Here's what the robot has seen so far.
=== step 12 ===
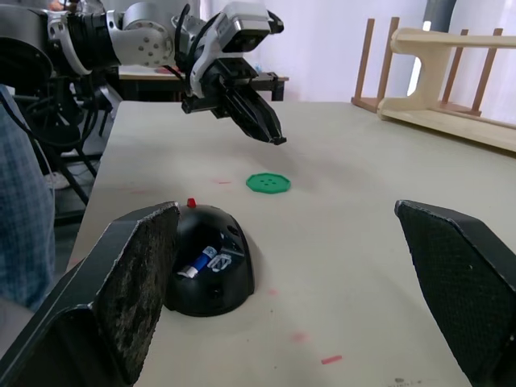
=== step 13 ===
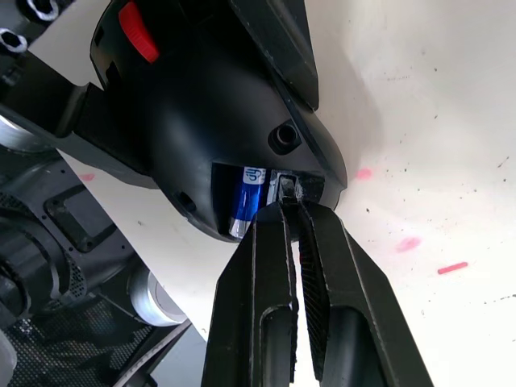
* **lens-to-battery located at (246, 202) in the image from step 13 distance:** 0.115 metres
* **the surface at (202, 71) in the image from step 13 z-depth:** 0.090 metres
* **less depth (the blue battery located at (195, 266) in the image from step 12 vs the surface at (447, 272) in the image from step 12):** The surface at (447, 272) in the image from step 12
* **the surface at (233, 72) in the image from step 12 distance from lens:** 0.322 metres
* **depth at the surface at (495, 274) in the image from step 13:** 0.124 metres
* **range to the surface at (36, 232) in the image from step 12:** 0.759 metres
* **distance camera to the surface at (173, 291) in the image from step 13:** 0.176 metres
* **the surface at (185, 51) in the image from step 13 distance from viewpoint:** 0.090 metres
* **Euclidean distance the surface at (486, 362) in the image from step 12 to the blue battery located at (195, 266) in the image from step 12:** 0.146 metres
